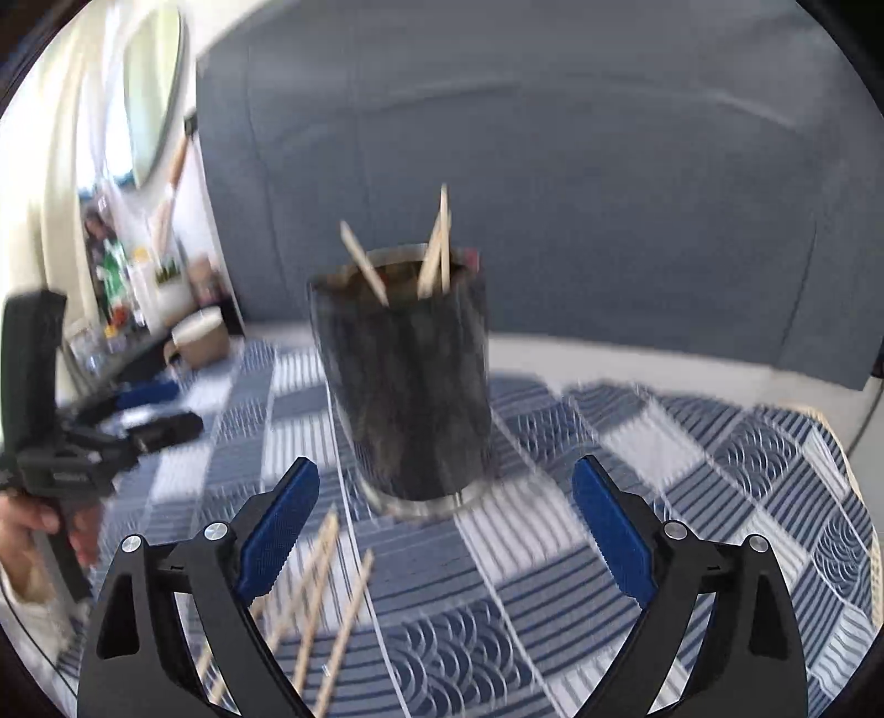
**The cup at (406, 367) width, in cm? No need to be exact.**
roughly 9 cm

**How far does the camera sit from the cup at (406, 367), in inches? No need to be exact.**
roughly 7 in

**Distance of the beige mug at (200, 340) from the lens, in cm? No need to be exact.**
roughly 44 cm

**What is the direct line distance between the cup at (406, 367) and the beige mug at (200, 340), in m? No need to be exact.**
roughly 0.46 m

